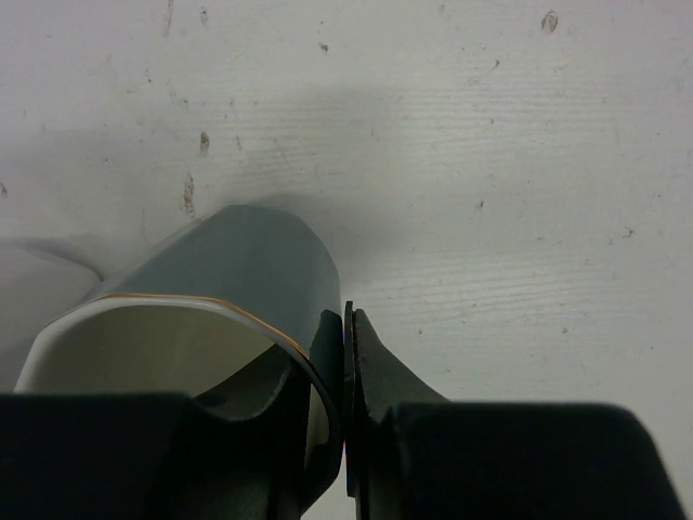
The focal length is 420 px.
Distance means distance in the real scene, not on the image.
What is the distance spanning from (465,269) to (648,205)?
9.1 cm

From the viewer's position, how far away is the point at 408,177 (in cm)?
20.1

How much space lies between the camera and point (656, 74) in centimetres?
18.3

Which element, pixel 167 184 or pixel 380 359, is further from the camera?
pixel 167 184

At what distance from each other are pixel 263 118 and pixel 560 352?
0.193 metres

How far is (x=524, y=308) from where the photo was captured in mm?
218

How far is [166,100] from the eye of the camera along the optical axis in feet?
0.641

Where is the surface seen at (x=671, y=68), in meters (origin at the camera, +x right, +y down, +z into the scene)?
(0.139, -0.085, 0.182)

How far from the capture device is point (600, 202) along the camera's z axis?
0.200 metres

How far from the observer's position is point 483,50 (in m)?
0.184

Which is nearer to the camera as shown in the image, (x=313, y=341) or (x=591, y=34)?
(x=313, y=341)

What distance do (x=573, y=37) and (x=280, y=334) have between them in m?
0.181

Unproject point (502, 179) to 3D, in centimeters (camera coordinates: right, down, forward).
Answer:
(7.1, -4.0, 19.9)

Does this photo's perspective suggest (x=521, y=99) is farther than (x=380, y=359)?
Yes

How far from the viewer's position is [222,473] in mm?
45

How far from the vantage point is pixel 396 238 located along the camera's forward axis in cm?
21.0

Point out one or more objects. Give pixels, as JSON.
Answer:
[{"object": "grey mug", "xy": [250, 272]}]
